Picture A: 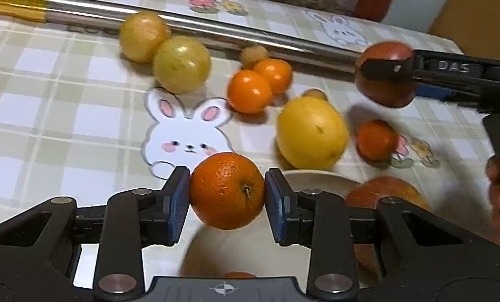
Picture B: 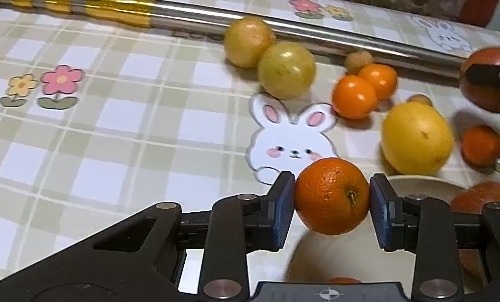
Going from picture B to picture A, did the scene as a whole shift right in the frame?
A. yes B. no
B
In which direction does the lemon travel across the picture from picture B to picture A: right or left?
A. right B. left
B
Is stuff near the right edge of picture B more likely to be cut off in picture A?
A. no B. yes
A
